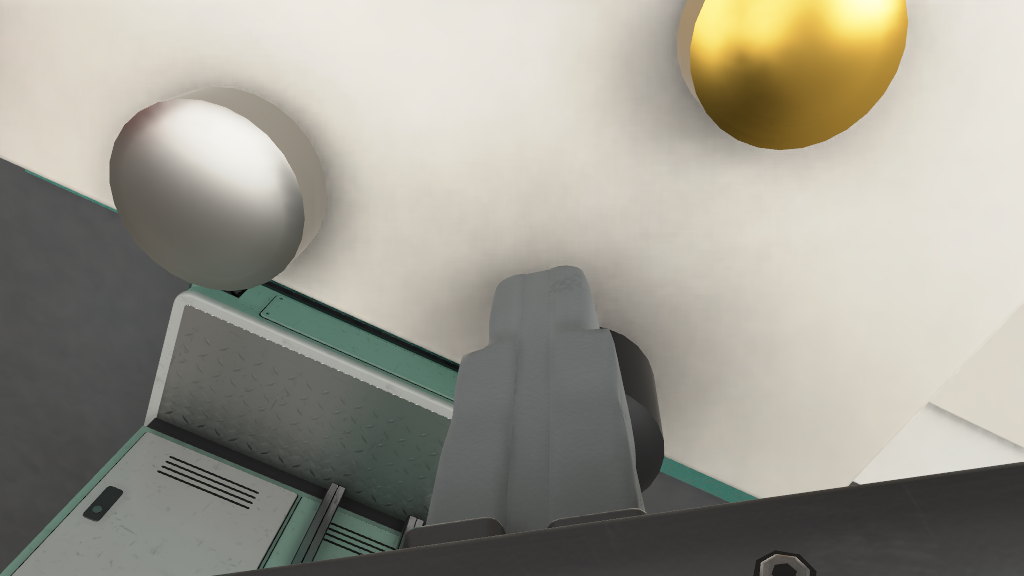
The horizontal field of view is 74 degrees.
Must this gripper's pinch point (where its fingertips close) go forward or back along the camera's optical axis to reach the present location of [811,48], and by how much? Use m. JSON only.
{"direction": "back", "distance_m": 0.037}

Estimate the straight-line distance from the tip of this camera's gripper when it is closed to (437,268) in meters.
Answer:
0.031

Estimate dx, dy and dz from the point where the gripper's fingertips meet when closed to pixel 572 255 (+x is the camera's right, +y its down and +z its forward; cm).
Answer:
(0.6, -1.2, 0.8)

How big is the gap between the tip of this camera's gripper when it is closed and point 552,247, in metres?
0.016

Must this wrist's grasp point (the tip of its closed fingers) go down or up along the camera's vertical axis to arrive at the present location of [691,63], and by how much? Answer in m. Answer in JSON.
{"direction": "up", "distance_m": 0.045}

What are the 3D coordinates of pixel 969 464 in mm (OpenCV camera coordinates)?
(389, 150, 576)

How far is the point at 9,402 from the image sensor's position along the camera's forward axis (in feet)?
4.444

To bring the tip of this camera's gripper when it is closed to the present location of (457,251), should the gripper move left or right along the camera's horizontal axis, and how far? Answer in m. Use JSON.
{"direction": "left", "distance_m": 0.021}

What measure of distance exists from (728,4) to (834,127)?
0.030 meters

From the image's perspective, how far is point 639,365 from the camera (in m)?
0.161

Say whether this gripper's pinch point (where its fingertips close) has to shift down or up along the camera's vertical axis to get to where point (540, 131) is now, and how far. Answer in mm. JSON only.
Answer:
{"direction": "up", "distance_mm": 39}

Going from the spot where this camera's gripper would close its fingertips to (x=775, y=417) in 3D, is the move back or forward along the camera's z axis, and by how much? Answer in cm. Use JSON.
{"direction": "forward", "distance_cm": 2.2}

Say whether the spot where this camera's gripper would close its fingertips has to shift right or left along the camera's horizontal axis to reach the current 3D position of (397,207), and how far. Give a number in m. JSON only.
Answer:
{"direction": "left", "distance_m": 0.035}

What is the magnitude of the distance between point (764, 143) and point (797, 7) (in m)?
0.023

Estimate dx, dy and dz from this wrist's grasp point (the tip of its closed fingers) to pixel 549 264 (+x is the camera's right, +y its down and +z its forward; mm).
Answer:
(1, -10, 10)

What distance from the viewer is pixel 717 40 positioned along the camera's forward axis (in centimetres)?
11.7

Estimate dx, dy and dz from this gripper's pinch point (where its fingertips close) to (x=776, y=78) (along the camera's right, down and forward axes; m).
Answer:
(0.038, -0.041, -0.034)

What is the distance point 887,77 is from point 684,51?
0.115 feet

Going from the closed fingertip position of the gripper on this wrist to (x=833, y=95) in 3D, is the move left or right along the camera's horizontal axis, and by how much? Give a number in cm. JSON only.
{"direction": "right", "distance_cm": 4.8}

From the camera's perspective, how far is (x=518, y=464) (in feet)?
0.309
